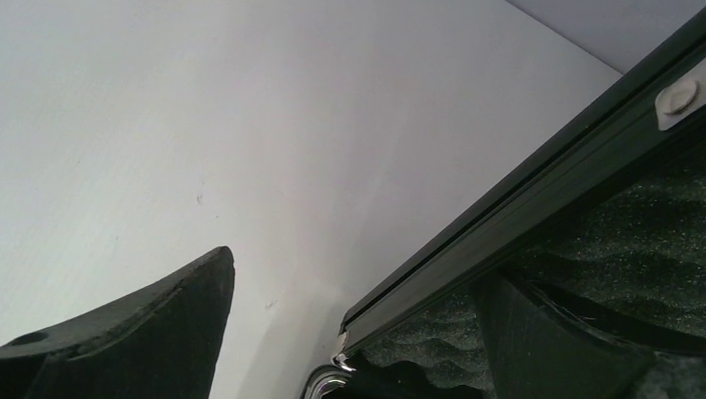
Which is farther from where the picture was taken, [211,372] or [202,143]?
[202,143]

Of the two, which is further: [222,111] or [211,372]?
[222,111]

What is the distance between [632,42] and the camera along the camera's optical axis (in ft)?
0.92

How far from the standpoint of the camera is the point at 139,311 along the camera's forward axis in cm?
9.0

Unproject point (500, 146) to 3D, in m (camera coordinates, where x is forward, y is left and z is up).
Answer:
(0.279, -0.096, 0.034)

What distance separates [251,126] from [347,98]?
0.198 feet

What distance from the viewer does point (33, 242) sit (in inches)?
8.82

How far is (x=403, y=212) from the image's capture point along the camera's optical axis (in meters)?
0.26

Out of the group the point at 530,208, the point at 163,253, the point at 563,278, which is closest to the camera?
the point at 530,208

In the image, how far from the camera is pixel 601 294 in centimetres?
11.8

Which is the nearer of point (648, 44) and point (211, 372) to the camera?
point (211, 372)

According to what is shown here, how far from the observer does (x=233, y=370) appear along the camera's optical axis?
0.24m

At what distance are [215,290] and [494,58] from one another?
239 mm

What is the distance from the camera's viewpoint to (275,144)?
0.829 ft

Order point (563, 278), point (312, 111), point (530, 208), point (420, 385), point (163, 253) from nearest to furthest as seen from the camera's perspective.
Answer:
point (530, 208) → point (563, 278) → point (420, 385) → point (163, 253) → point (312, 111)

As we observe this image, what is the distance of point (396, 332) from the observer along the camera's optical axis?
175 mm

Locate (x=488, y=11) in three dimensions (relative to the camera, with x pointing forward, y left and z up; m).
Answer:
(0.288, -0.090, 0.126)

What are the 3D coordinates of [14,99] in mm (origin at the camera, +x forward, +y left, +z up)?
(229, 181, 54)

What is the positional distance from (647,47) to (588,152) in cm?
25.8

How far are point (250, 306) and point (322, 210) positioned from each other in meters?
0.07

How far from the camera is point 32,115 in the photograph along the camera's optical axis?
230 millimetres

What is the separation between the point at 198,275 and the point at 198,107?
0.16 meters

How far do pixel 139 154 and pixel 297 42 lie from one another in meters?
0.11
